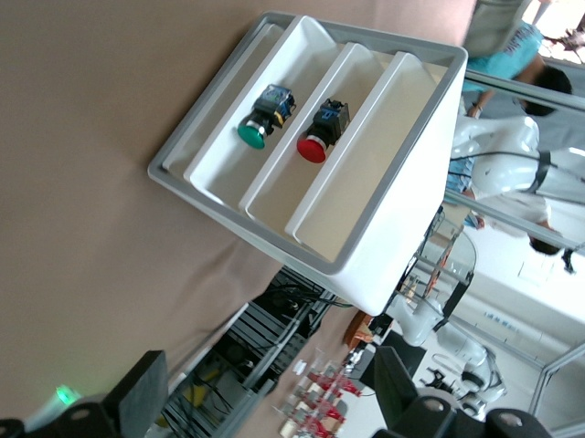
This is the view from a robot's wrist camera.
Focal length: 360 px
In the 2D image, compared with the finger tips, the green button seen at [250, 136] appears higher.
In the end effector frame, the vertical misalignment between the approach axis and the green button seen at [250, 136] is 14.3 centimetres up.
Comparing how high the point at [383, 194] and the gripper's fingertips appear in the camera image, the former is higher.
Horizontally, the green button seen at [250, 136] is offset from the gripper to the left.
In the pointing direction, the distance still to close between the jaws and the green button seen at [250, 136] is 27.3 centimetres.
